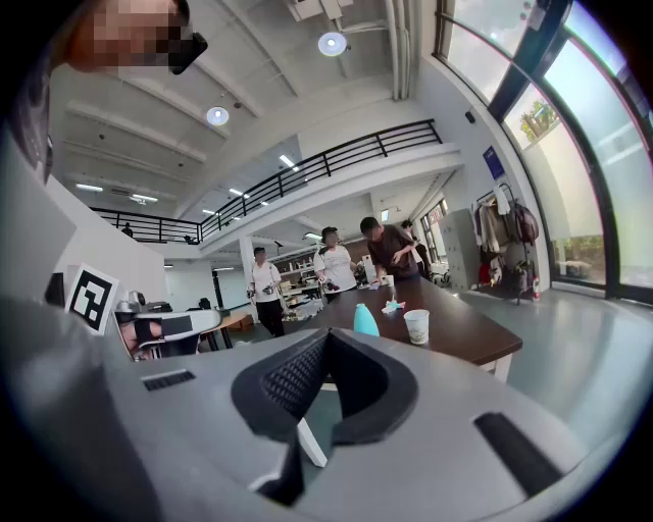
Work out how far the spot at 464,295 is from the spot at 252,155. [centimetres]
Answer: 660 cm.
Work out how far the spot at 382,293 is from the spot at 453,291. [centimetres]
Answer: 331 cm.
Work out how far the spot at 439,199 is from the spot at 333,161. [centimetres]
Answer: 324 cm.
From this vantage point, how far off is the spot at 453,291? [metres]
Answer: 3.07 m.
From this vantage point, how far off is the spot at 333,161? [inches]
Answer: 125 in.
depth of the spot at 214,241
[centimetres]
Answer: 422 cm.
